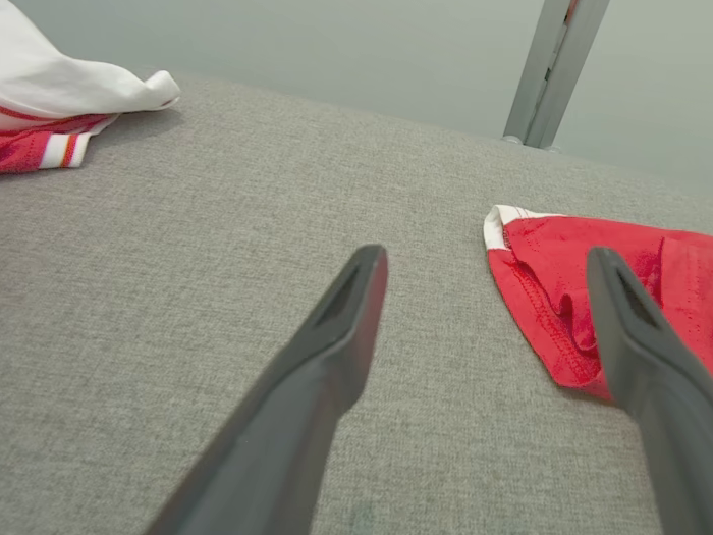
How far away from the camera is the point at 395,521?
0.16 m

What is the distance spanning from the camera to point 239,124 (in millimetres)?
332

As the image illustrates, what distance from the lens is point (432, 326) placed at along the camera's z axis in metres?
0.22

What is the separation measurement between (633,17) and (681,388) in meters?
0.65

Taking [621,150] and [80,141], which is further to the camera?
[621,150]

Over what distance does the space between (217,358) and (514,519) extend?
0.12 meters

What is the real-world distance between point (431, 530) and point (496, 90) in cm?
59.1

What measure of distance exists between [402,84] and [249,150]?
0.40 m

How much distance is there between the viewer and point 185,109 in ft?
1.11

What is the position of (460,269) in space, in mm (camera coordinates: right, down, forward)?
(52, 1, 245)

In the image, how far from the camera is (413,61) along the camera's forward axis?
0.62 meters

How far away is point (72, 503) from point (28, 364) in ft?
0.18

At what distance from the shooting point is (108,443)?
0.17 m

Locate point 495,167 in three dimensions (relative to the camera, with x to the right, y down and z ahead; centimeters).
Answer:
(9.7, -7.0, 33.7)

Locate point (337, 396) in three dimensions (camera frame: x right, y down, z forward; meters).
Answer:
(-0.002, 0.020, 0.082)

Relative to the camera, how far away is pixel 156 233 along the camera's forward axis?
0.24 metres

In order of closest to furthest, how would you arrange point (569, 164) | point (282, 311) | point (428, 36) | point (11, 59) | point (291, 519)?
1. point (291, 519)
2. point (282, 311)
3. point (11, 59)
4. point (569, 164)
5. point (428, 36)

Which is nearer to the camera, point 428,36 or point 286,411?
point 286,411

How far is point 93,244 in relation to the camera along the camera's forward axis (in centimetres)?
23.7

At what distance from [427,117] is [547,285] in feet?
1.60

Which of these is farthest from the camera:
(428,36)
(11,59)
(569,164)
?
(428,36)

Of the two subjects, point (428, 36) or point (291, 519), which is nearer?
point (291, 519)

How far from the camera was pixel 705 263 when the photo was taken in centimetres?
20.4
